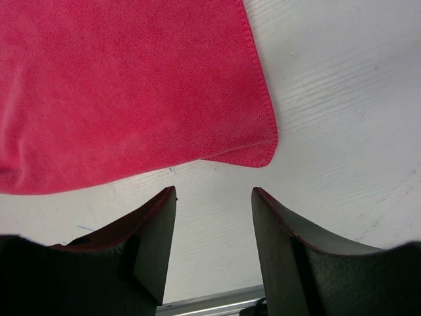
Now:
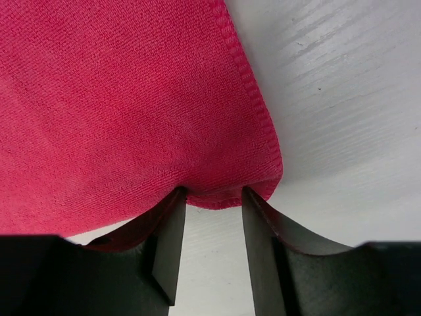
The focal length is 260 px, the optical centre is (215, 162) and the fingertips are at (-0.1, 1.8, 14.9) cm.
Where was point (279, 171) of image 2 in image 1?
[275, 138]
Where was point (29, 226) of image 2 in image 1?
[92, 167]
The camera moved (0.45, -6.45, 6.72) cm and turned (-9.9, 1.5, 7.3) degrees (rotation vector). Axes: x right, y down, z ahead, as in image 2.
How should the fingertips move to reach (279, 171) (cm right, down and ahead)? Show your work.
In image 1: (275, 138)
Lens distortion: small
Without the rotation = (275, 138) rotated by (9.9, -1.5, -7.3) degrees = (263, 85)
Disparity in y = 85 - 171 = -86 px
Pixels from centre = 85 - 162 = -77 px
Depth = (focal length · move down - pixels from centre · move ahead) / disparity = (260 · (-6.45) - (-77) · 6.72) / (-86) = (-1677 - (-517.44)) / (-86) = -1159.56 / (-86) = 13.5 cm
Right of the camera = (x - centre x) · depth / focal length = (279 - 215) · 13.5 / 260 = 3.3 cm
Down from the camera = (y - centre y) · depth / focal length = (171 - 162) · 13.5 / 260 = 0.5 cm
Offset = (right, down, depth) - fingertips = (3.3, 0.5, 13.5) - (-0.1, 1.8, 14.9) = (3.4, -1.3, -1.4) cm
Would closing now pinch that exact spot? no
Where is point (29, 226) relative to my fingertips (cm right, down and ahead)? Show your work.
In image 1: (92, 167)
Lens distortion: small
Without the rotation = (92, 167) rotated by (9.9, -1.5, -7.3) degrees = (82, 138)
Disparity in y = 138 - 226 = -88 px
Pixels from centre = 138 - 162 = -24 px
Depth = (focal length · move down - pixels from centre · move ahead) / disparity = (260 · (-6.45) - (-24) · 6.72) / (-88) = (-1677 - (-161.28)) / (-88) = -1515.72 / (-88) = 17.2 cm
Right of the camera ≈ -12.5 cm
Down from the camera ≈ 4.4 cm
Offset = (right, down, depth) - fingertips = (-12.5, 4.4, 17.2) - (-0.1, 1.8, 14.9) = (-12.4, 2.6, 2.3) cm
Would closing now pinch that exact spot? no
